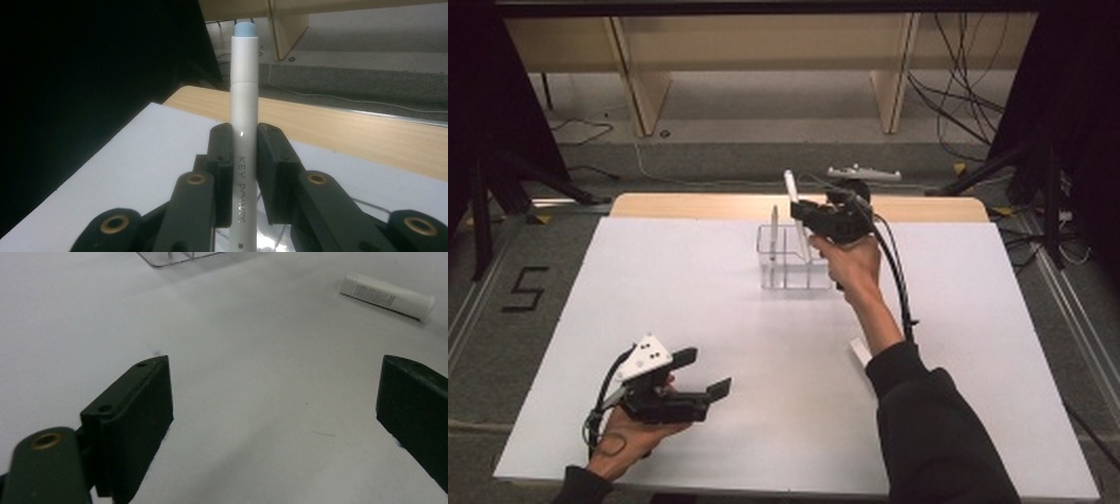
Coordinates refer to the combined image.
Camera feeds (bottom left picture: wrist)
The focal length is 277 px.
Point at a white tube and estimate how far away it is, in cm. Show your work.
Pixel: (387, 297)
Opposite edges: (342, 281), (431, 311)
Size in pixels = √((431 - 342)² + (311 - 281)²) = 94 px
Physical size ≈ 9.0 cm
Distance = focal length · physical size / size in pixels = 277 · 9.0 / 94 = 26.5 cm
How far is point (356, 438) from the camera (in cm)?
17.3
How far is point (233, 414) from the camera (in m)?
0.17
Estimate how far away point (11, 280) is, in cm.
21.5
